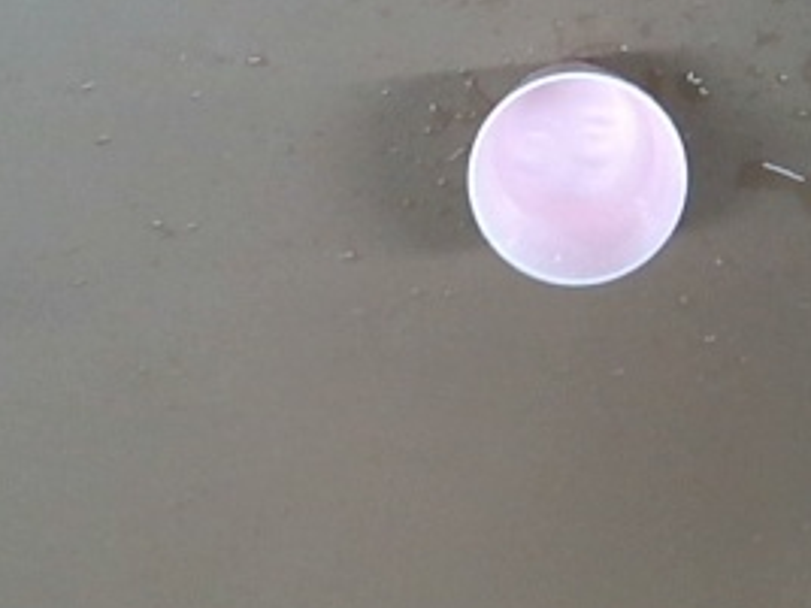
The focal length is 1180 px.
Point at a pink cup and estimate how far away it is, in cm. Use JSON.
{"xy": [576, 183], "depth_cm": 46.4}
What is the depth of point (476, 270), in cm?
51.1
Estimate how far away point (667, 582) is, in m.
0.565
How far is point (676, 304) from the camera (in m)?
0.516
